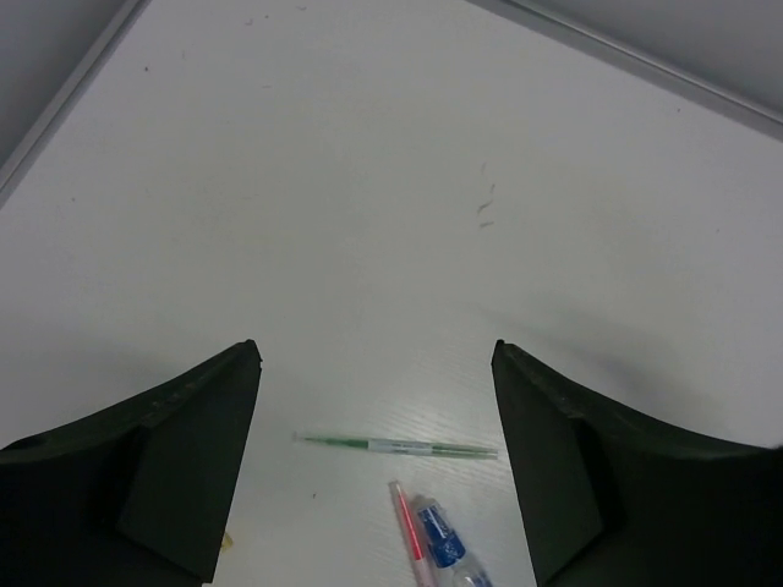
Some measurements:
what sideways move puts the gripper in line with the pink marker? Give it in inches. Number only. Count right as positive.
Answer:
+0.9
Project the fingertip-to-thin green pen vector onto the approach axis: how long is it? Give it in inches. Number only.
Answer:
2.4
How far do the fingertips need to slide left or right to match up with the thin green pen? Give it in inches. Number only. Use signs: + is right.
Answer:
-0.4
What's the depth to the pink marker? Give it in inches. Number only.
Answer:
13.2
